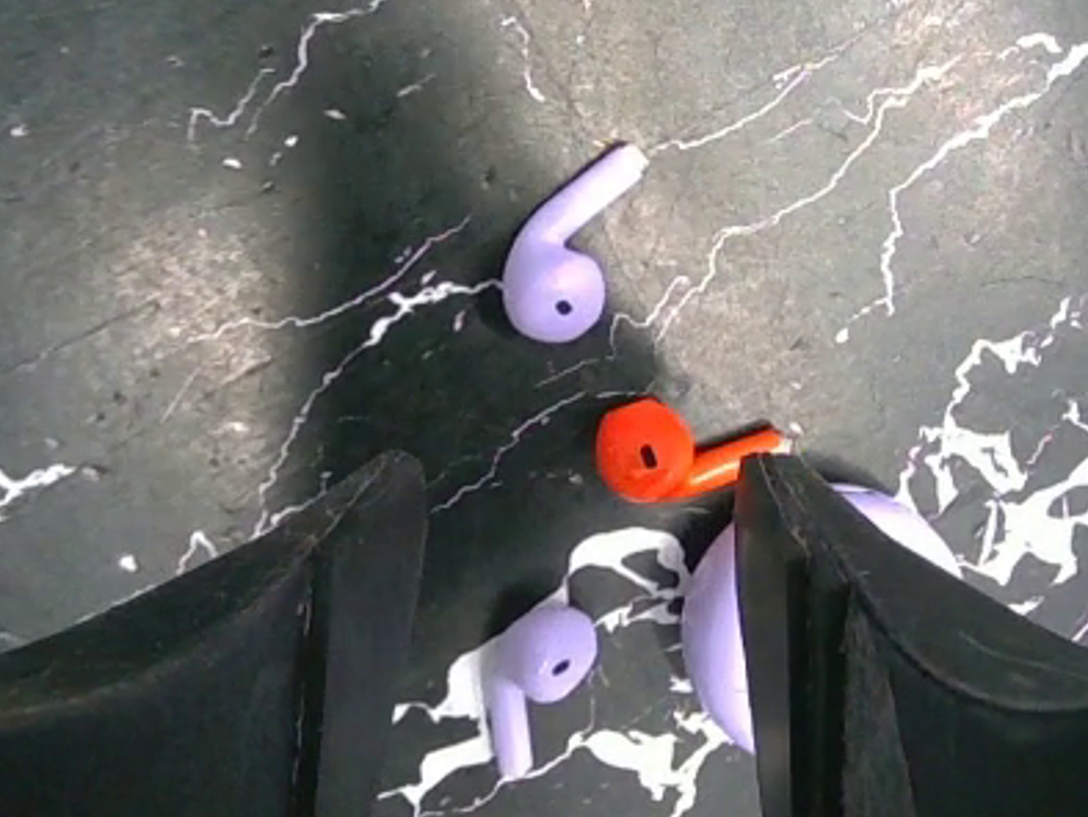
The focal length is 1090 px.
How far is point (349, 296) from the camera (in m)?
0.169
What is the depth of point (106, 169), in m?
0.159
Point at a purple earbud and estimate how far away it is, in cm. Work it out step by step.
Pixel: (553, 282)
Edge pixels: (538, 341), (591, 163)
Span in pixels = √((591 − 538)² + (341 − 163)²) = 186 px
Real span ≈ 2.9 cm
Depth = focal length × real span / span in pixels = 1090 × 2.9 / 186 = 17.0 cm
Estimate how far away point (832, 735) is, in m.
0.087
